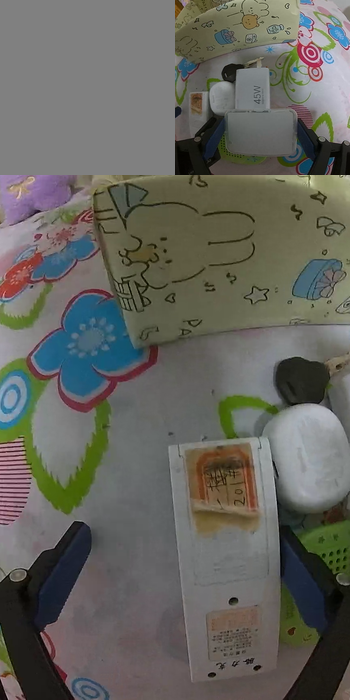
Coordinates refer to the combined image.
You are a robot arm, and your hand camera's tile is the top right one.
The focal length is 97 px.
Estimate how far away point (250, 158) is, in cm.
12.8
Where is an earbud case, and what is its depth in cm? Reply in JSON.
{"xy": [222, 98], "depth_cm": 13.4}
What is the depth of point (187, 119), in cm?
15.8
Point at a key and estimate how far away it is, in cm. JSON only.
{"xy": [229, 73], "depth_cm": 15.4}
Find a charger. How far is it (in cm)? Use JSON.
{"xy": [252, 89], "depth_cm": 12.4}
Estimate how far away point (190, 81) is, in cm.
16.7
